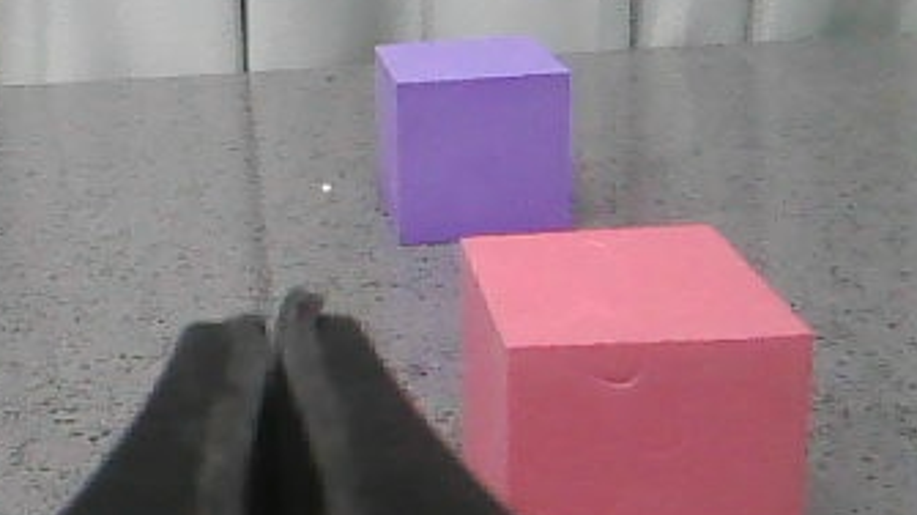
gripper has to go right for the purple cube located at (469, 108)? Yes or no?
Yes.
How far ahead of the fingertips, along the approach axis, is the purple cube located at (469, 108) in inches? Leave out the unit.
13.2
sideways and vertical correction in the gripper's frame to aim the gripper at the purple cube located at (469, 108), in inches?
2.9 right; 3.6 down
